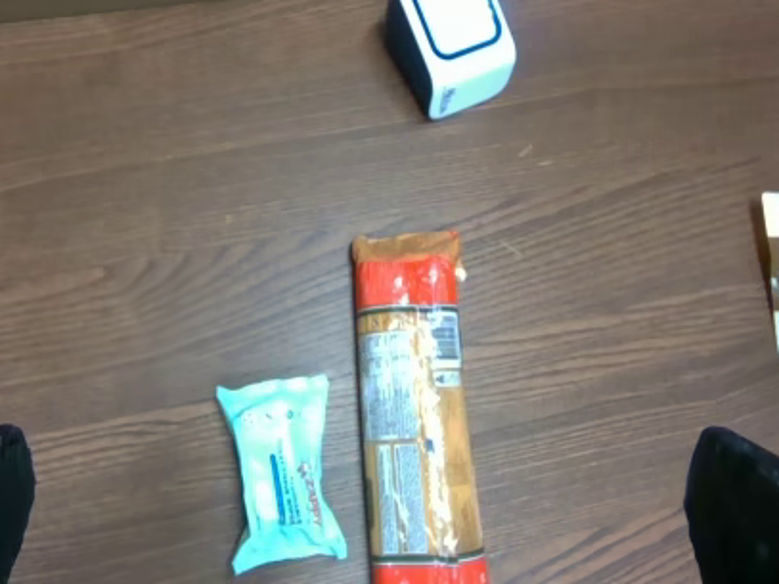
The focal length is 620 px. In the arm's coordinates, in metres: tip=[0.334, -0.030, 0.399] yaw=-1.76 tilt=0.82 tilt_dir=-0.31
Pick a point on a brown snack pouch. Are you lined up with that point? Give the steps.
Brown snack pouch: at (427, 539)
Spot straight below the gripper: (279, 471)
Offset right in the image ≈ 0.105 m
Offset up in the image ≈ -0.044 m
Image right, in the arm's axes = (cos(yaw), sin(yaw)) = (cos(-1.76), sin(-1.76)) = (-0.188, -0.982)
Image up, in the arm's axes = (-sin(yaw), cos(yaw)) = (0.982, -0.188)
Move = offset right · image right + offset up · image up = 0.105 · (-0.188, -0.982) + (-0.044) · (0.982, -0.188) = (-0.063, -0.095) m
Goal = tip + move = (0.334, -0.030) + (-0.063, -0.095) = (0.271, -0.125) m
Length of the move = √((-0.063)² + (-0.095)²) = 0.114 m
Lined up (within 0.02 m)? 0.114 ≥ 0.02, so no
